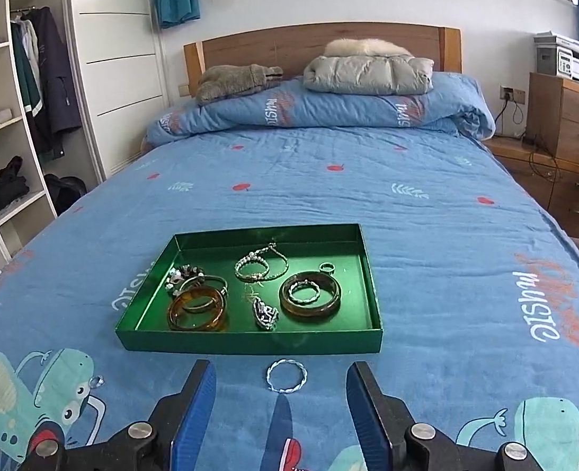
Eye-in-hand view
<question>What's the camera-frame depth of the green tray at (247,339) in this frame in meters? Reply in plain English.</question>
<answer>Roughly 0.315 m from the viewpoint.</answer>
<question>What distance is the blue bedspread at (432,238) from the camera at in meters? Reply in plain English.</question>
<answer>0.507 m or so.</answer>
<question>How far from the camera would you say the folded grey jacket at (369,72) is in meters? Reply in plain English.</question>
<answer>I'd say 1.197 m.</answer>
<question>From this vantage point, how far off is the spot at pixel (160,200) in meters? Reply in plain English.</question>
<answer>Its depth is about 0.764 m.</answer>
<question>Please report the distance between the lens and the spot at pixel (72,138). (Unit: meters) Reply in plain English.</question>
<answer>1.390 m or so.</answer>
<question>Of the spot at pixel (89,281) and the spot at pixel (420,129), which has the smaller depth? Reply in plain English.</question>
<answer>The spot at pixel (89,281) is closer.</answer>
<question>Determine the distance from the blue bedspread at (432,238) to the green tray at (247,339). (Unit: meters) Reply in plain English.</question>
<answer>roughly 0.354 m</answer>
